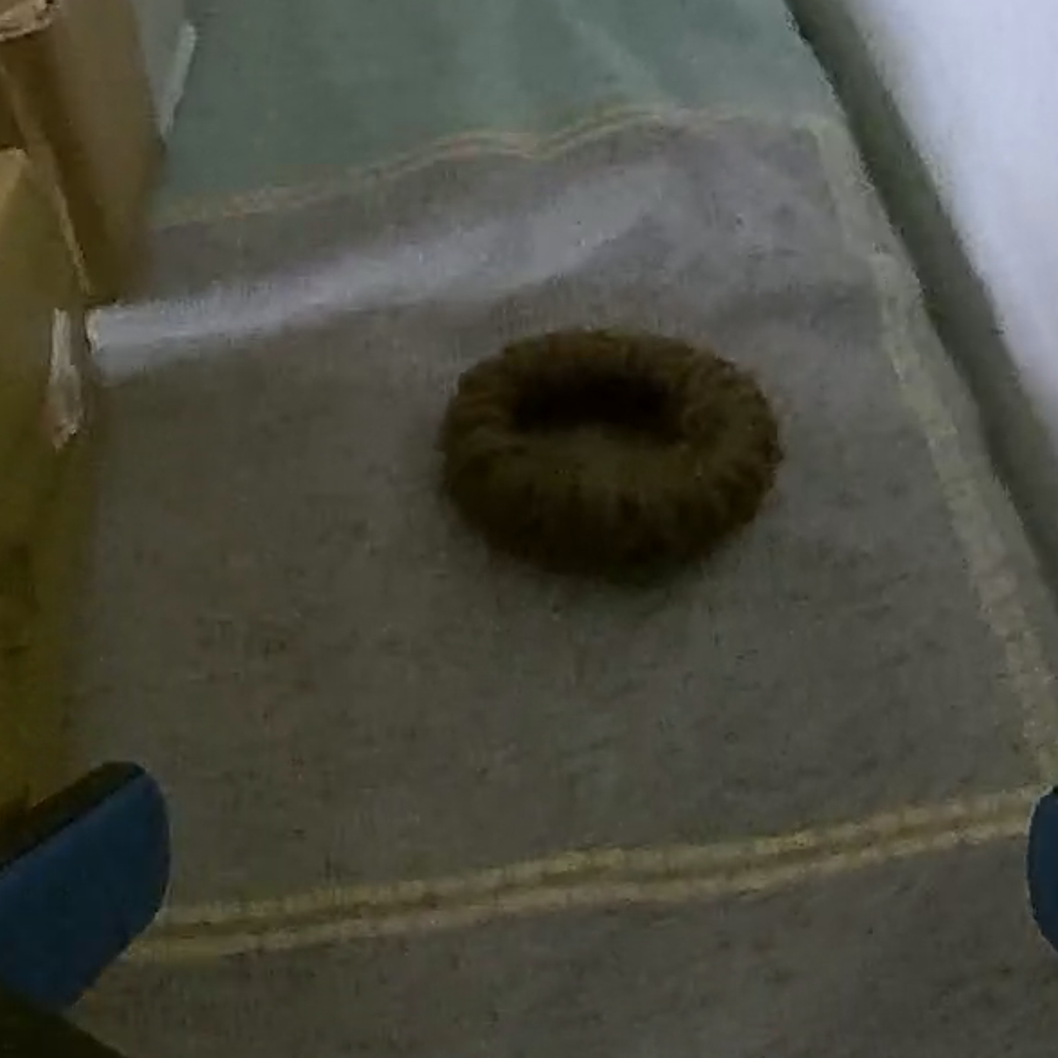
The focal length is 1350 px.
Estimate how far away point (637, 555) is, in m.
0.191
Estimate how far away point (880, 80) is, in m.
0.309
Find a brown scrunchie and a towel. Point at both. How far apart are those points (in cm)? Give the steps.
Brown scrunchie: pixel (610, 450), depth ≈ 19.7 cm
Towel: pixel (472, 684), depth ≈ 18.6 cm
Difference across the image ≈ 3.8 cm
Depth difference = 19.7 - 18.6 = 1.1 cm
Straight-line distance = √(difference across the image² + depth difference²) = √(3.8² + 1.1²) = 4.0 cm
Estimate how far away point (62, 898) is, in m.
0.101
